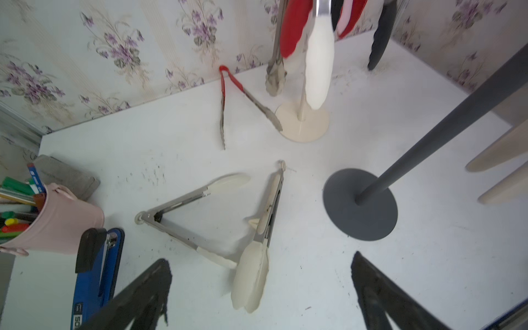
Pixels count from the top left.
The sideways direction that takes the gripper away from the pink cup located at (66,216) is right.
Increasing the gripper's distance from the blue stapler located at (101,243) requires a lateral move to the right.
